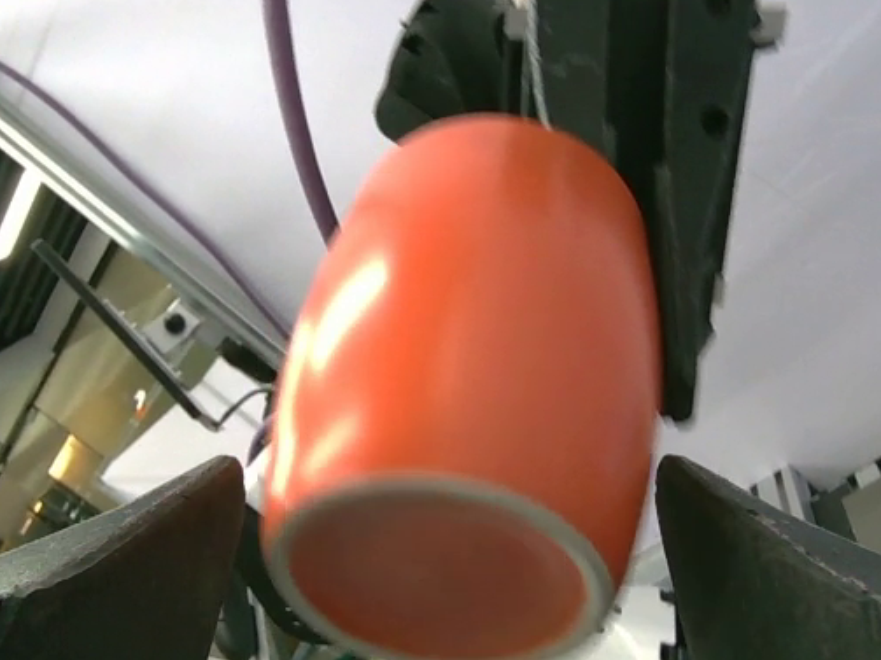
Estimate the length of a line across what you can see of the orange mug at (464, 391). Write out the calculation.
Physical span ≈ 6.7 cm
Endpoints: (285, 365), (656, 420)
Apparent span = sqrt((656 - 285)^2 + (420 - 365)^2) = 375 px
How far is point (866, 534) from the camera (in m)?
0.571
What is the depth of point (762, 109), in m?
0.567
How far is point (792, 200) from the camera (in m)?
0.594
